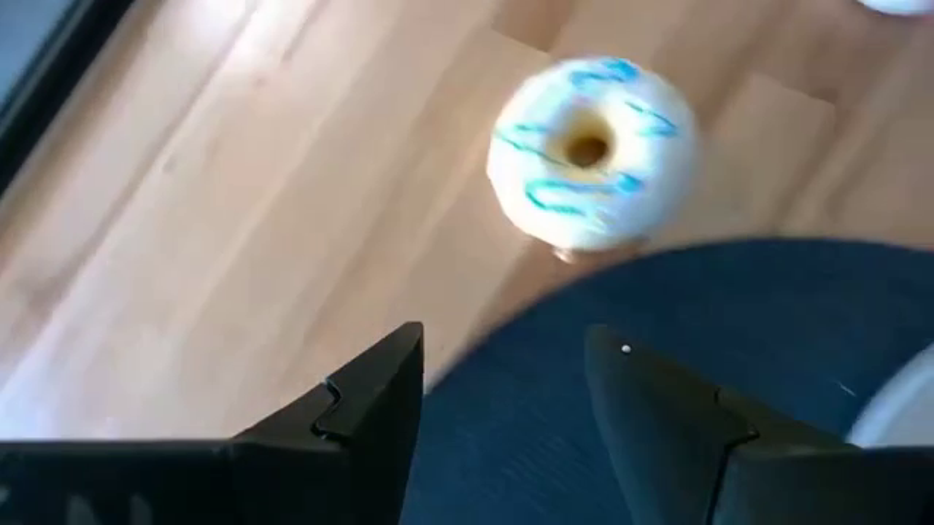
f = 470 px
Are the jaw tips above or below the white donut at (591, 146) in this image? below
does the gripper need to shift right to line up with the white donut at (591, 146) yes
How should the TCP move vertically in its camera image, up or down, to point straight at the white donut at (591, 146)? up
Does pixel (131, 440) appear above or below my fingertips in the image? below
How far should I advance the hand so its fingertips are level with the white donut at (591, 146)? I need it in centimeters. 11 cm
